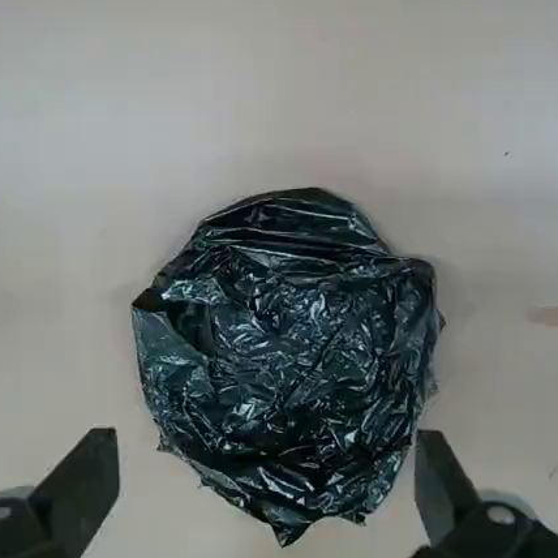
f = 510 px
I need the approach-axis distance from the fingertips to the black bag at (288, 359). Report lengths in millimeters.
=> ~410 millimeters
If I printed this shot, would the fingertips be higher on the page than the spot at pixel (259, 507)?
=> yes
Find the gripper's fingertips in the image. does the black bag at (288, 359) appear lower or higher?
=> higher
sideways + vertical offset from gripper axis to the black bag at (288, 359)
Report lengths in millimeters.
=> left: 8 millimeters, down: 98 millimeters
